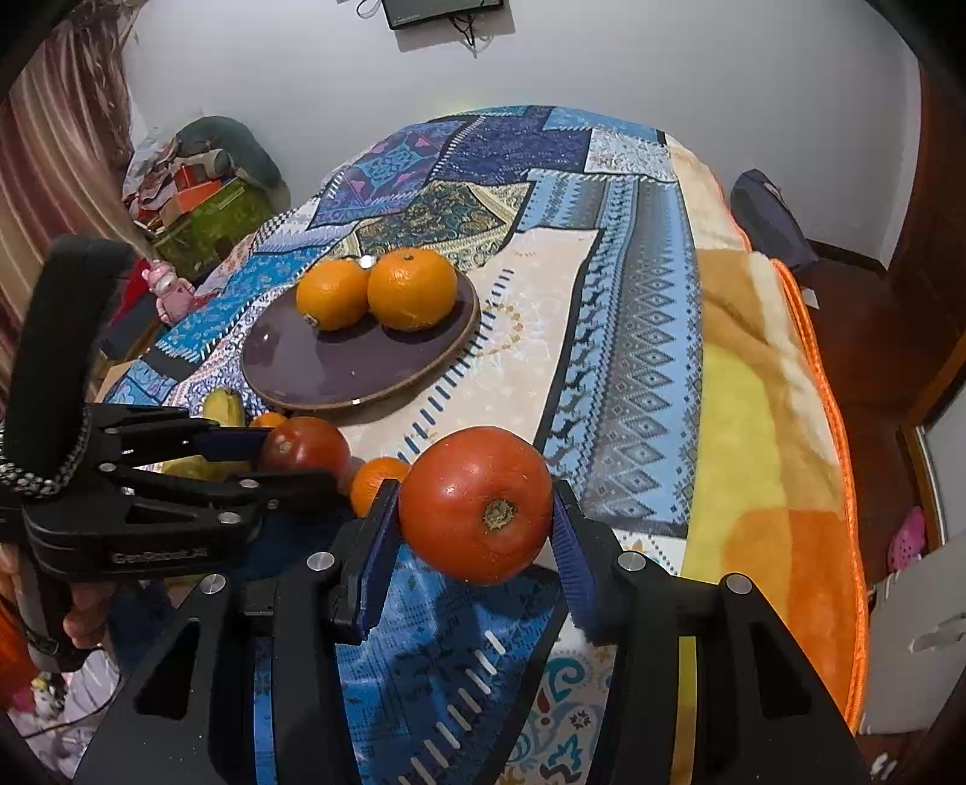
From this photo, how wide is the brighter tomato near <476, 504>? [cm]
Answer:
About 4 cm.
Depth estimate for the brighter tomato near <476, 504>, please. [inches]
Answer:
About 4 in.
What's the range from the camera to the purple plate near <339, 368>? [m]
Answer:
About 0.26 m.
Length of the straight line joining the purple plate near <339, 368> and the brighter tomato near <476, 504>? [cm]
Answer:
About 20 cm.
